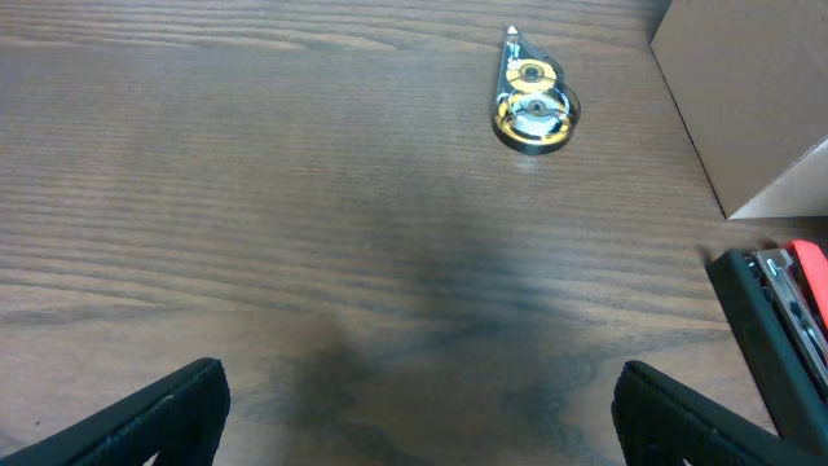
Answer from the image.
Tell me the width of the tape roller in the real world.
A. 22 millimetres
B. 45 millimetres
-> B. 45 millimetres
